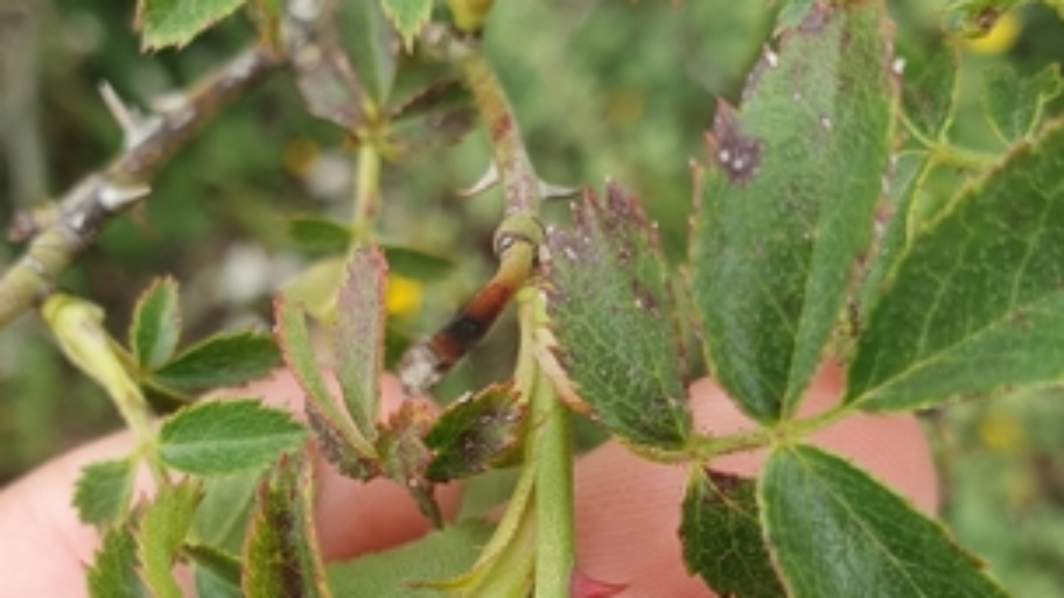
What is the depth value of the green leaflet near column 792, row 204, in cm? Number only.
16.4
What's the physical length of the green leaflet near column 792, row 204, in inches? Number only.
1.1
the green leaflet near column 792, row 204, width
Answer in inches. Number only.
0.5
